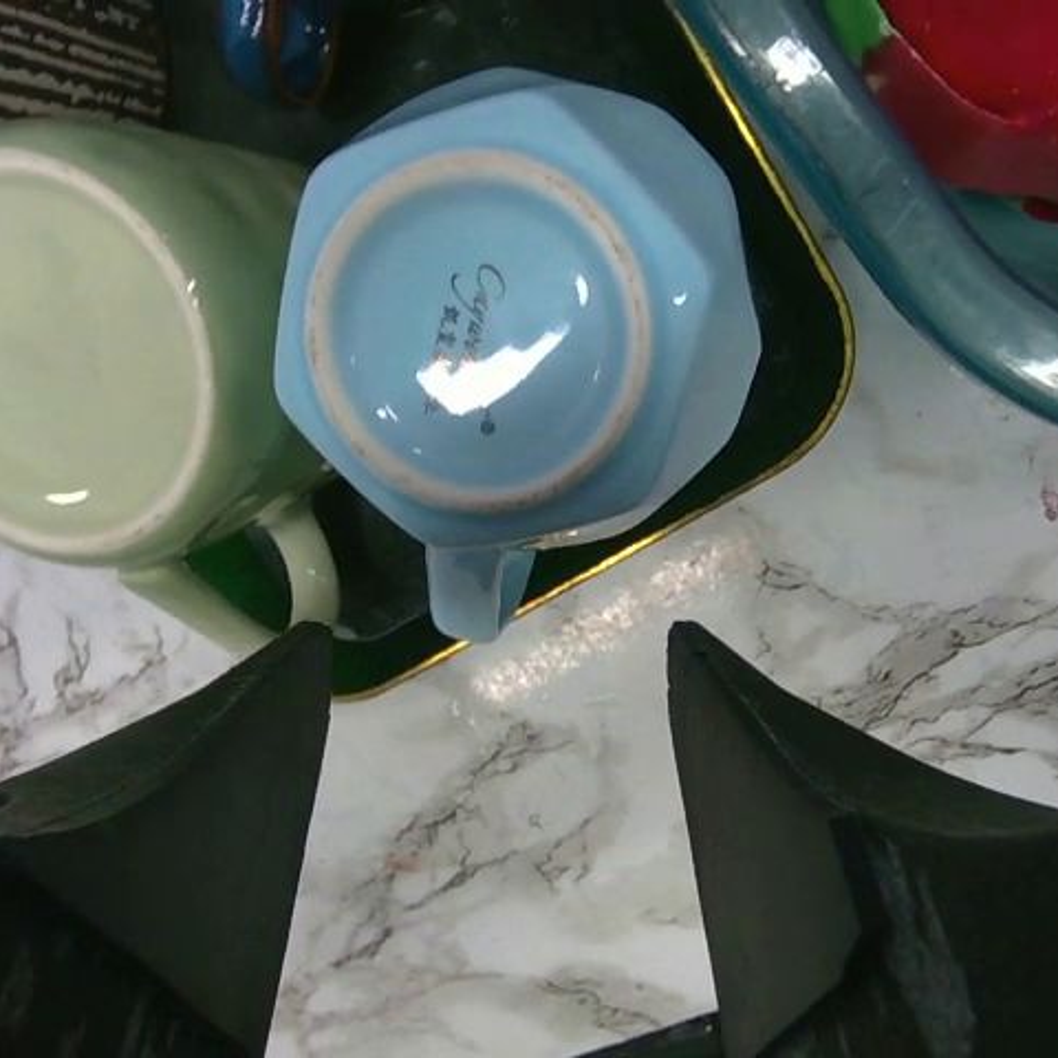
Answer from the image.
On the horizontal interval spanning the centers of the pale green mug located at [42, 364] and the light blue mug located at [494, 309], which end, right or left, is the pale green mug located at [42, 364] at?
Answer:
left
If the pale green mug located at [42, 364] and the light blue mug located at [494, 309] exchange spots in this image, where does the pale green mug located at [42, 364] sit relative to the light blue mug located at [494, 309], right or left?
Answer:
right
In a vertically flipped version of this photo, is the black tray located at [799, 415] on the right or left?
Answer:
right
Turned upside down by a half turn, would the image show the black tray located at [799, 415] in its right half?
Answer:
no
